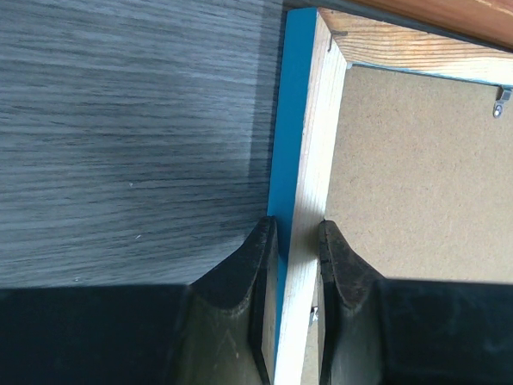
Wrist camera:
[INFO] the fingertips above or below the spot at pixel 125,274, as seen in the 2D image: Above
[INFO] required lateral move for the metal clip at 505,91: Right
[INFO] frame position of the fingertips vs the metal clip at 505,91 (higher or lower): Lower
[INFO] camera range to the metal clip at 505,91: 19.6 cm
